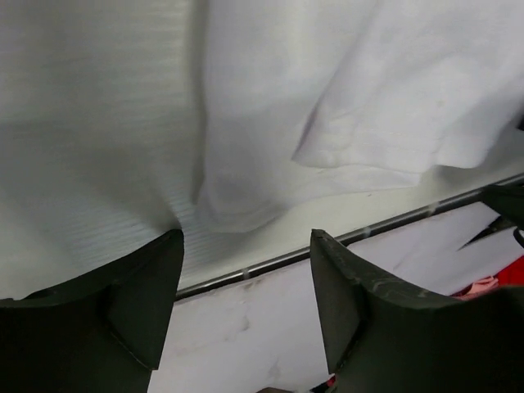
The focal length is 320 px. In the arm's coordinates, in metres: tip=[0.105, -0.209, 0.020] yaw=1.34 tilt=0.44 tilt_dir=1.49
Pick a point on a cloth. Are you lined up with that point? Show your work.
Cloth: pixel (337, 96)
Where the gripper would land: (235, 219)
Error right in the picture: about 0.046 m
Error up in the picture: about 0.056 m
Picture right, in the arm's axes = (cos(yaw), sin(yaw)) = (cos(1.34), sin(1.34)) = (0.229, 0.973)
Picture up, in the arm's axes = (-sin(yaw), cos(yaw)) = (-0.973, 0.229)
Move = error right * picture right + error up * picture up = 0.046 * (0.229, 0.973) + 0.056 * (-0.973, 0.229) = (-0.044, 0.058) m
Goal = tip + move = (0.105, -0.209) + (-0.044, 0.058) = (0.061, -0.151) m
Length of the move = sqrt((-0.044)^2 + 0.058^2) = 0.073 m
Lined up (within 0.02 m)? 0.073 >= 0.02, so no
